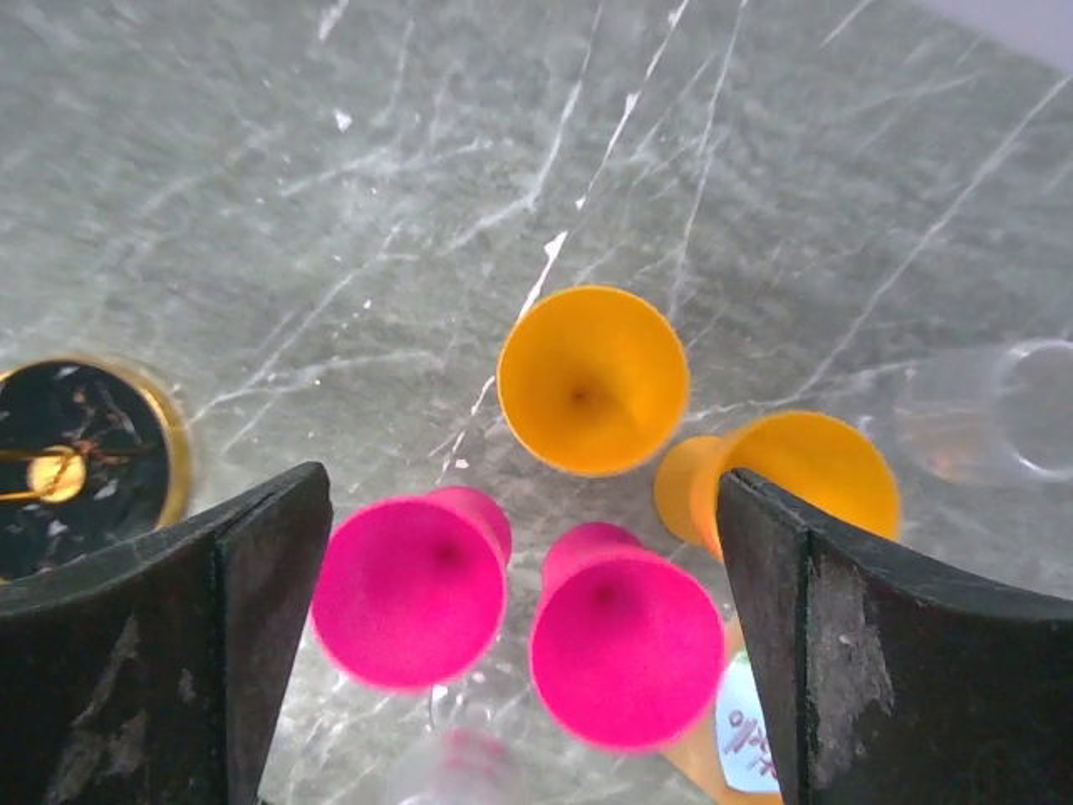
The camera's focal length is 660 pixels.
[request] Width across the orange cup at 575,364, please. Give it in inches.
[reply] 3.3 in
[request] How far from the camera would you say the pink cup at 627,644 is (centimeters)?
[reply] 35.3 cm
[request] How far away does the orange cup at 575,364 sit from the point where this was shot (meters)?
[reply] 0.340 m
